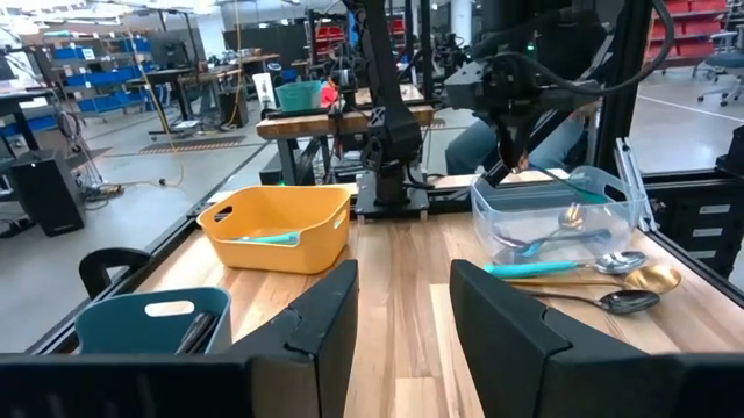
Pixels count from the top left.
Suppose a robot drags the teal bin at pixel (117, 329) a little to the left. Relative to the image, is that toward the centre or away from the centre?
Answer: away from the centre
To group a napkin with the teal bin at pixel (117, 329), which side of the photo, right or left, should it be placed on?
Answer: left
